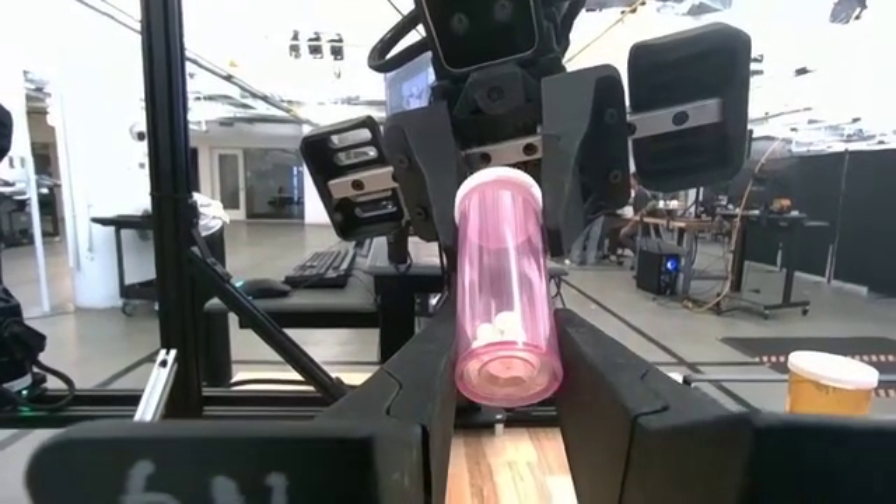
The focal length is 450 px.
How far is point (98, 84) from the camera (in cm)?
355.3
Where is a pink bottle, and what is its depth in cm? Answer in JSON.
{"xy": [508, 373], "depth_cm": 8.9}
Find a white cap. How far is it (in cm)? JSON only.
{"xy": [837, 371], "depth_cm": 28.8}
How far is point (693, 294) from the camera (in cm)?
454.2
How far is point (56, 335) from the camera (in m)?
3.177
